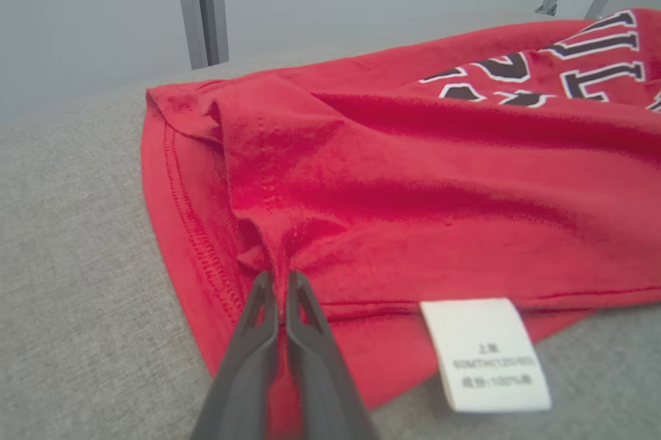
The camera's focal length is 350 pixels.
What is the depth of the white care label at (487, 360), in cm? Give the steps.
True span ≈ 2.9 cm
Edges: (471, 300), (502, 412)
Span in the image = √((502 - 471)² + (412 - 300)²) = 116 px
Depth = focal length × true span / span in the image = 350 × 2.9 / 116 = 8.8 cm
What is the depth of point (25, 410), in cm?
9.2
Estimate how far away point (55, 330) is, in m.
0.107
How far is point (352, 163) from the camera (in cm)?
11.9
